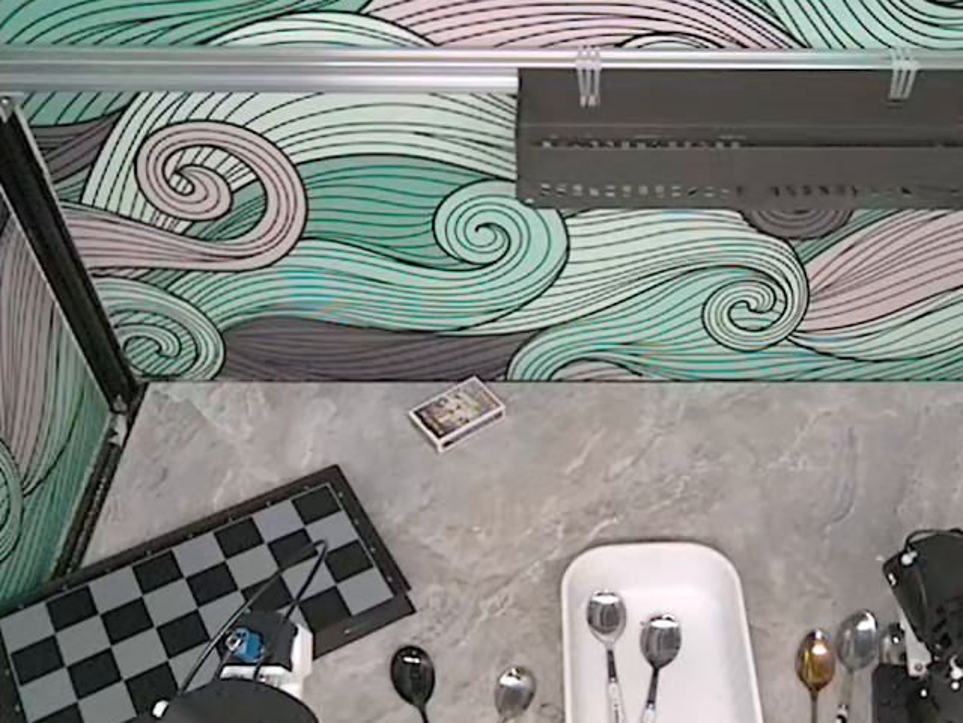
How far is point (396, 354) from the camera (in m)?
1.237
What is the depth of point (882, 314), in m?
1.212
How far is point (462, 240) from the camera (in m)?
1.145
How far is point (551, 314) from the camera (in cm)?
120.2
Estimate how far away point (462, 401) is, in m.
1.208
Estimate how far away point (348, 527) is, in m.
1.066
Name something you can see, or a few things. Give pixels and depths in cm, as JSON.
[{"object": "small card box", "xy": [452, 414], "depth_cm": 119.1}]
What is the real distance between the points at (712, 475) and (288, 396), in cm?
48.8
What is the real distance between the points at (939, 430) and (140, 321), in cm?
89.3
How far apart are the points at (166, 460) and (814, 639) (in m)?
0.703
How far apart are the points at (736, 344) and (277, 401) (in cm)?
52.7
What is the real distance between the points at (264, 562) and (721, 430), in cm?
50.4
